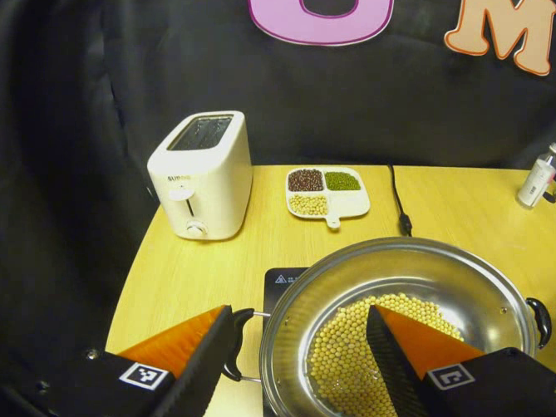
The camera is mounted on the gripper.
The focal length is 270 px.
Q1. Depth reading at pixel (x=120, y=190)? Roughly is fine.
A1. 54 cm

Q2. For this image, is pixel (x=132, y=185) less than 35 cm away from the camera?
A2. no

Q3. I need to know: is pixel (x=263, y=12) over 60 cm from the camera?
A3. no

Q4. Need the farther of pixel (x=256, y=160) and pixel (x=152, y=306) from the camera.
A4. pixel (x=256, y=160)

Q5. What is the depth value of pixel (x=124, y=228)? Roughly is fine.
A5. 57 cm

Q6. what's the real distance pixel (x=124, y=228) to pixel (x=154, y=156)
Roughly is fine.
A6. 31 cm

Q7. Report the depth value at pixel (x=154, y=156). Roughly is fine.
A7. 36 cm

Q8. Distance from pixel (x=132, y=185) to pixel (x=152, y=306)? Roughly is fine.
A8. 38 cm

